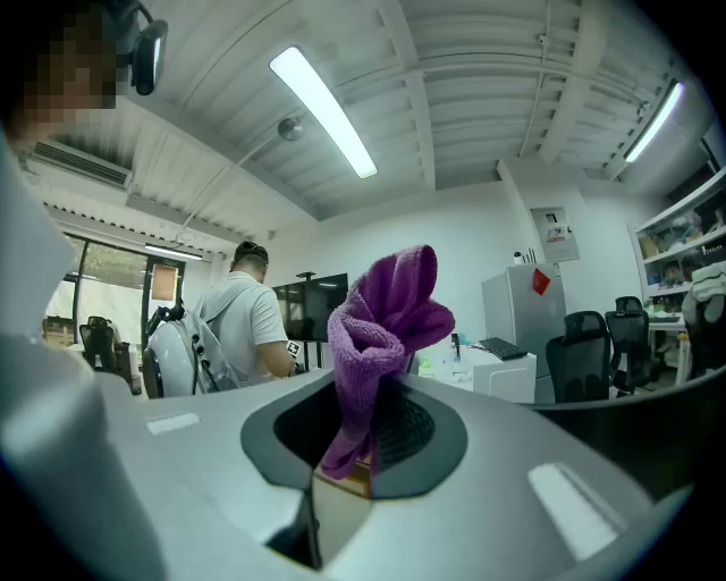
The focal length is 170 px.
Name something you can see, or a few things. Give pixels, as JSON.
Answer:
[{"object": "cloth", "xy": [379, 329]}]

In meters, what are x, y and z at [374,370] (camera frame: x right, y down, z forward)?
(0.005, 0.037, 0.068)

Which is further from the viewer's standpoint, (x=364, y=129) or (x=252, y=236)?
(x=252, y=236)

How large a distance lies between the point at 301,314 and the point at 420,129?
2078 mm

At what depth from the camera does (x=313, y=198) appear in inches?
79.96

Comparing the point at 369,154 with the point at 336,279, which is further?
the point at 336,279

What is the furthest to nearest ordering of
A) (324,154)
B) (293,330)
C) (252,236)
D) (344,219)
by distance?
(252,236), (344,219), (293,330), (324,154)

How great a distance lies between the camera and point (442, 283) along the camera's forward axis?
160.7 centimetres

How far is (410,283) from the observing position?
0.320 ft

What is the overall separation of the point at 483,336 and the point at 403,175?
6.239 feet

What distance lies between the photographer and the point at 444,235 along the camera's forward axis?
1.66 m

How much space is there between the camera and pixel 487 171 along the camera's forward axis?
5.041ft

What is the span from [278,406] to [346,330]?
0.05m

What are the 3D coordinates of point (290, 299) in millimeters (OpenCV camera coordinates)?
(-846, 160, 1883)

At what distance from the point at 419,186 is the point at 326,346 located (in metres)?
2.22

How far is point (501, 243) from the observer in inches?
55.99

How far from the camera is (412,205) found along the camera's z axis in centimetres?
182.8

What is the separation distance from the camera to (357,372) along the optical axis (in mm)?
69
